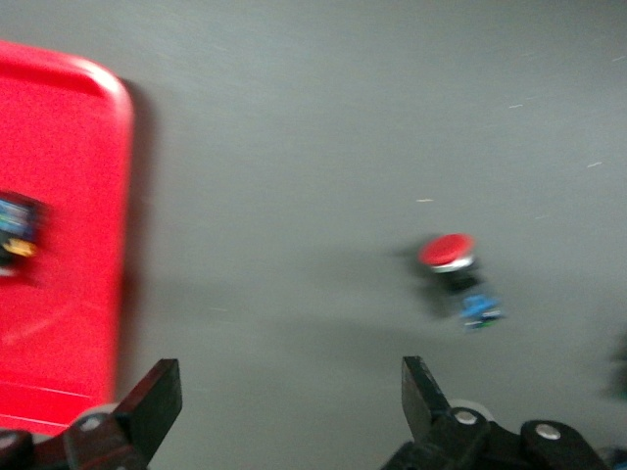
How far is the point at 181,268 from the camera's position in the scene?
34.3 cm

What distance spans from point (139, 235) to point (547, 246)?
0.36 meters

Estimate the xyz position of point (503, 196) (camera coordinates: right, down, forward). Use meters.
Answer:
(0.159, -0.037, 0.323)

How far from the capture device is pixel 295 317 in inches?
13.81

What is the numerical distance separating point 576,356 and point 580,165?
0.18 metres

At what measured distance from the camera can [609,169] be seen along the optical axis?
0.32 m

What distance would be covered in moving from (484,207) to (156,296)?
0.30m

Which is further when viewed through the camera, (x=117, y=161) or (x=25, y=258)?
(x=25, y=258)

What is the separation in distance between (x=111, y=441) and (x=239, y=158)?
0.26 m

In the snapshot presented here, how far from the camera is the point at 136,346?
36.0 cm

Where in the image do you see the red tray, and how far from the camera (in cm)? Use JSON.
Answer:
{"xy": [60, 195], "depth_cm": 33.1}

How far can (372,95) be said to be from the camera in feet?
1.01

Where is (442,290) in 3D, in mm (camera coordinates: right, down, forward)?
(113, 46, 342)

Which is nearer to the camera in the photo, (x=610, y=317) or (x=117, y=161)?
(x=117, y=161)

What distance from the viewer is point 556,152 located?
314 millimetres

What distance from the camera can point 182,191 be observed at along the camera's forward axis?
328mm

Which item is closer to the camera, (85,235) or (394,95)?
(394,95)

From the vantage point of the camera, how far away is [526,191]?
0.32 meters
